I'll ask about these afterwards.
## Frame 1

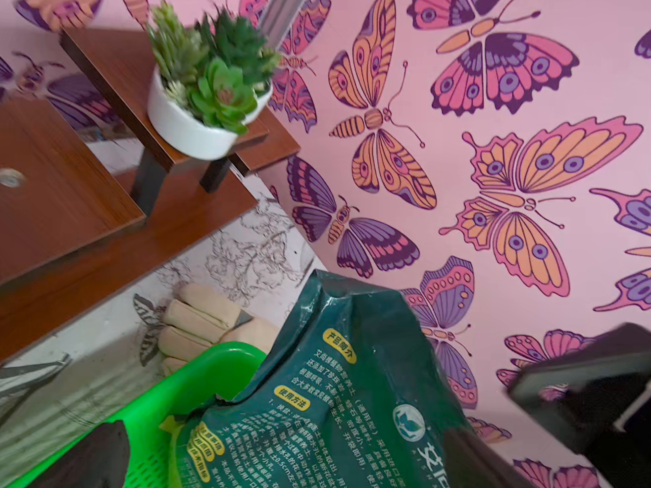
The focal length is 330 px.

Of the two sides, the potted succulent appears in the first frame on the left.
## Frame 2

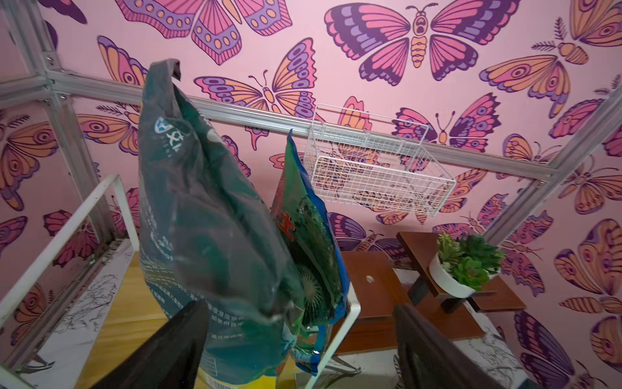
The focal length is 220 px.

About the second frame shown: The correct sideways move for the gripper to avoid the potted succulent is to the left.
